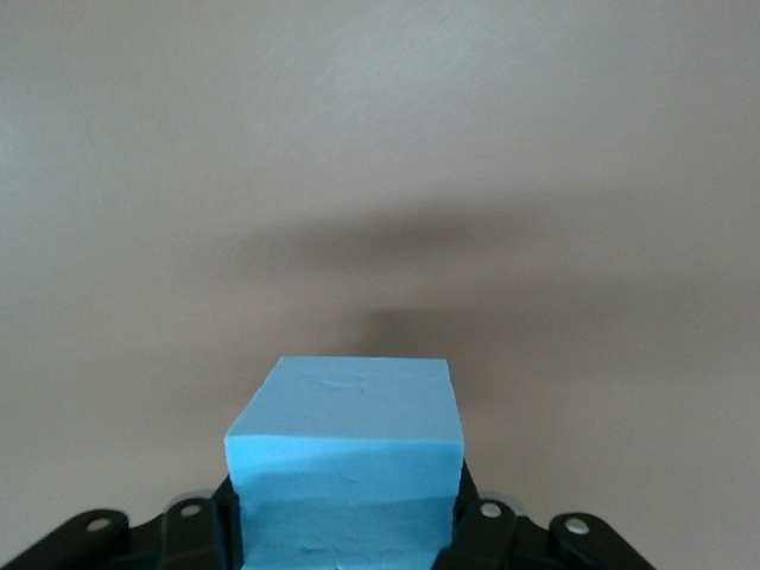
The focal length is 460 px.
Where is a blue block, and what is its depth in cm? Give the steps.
Pixel: (347, 445)
Edge pixels: (228, 463), (461, 463)
Apparent size = 461 - 228 = 233 px
Actual size: about 6.0 cm
Depth = focal length * actual size / apparent size = 460 * 6.0 / 233 = 11.8 cm
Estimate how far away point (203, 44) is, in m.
0.230
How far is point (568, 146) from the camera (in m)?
0.237
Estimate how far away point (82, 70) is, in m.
0.237
